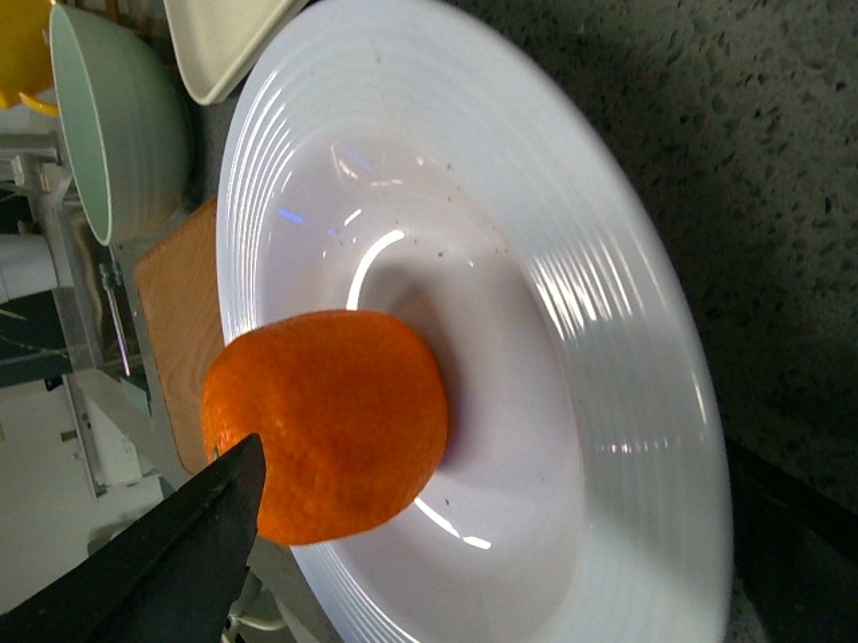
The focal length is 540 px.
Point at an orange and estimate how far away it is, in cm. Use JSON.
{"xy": [338, 389], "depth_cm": 13.8}
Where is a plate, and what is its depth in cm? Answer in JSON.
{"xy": [412, 174], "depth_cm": 14.5}
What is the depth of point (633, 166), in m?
0.108
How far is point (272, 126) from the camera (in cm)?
16.3
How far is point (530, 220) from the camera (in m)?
0.091
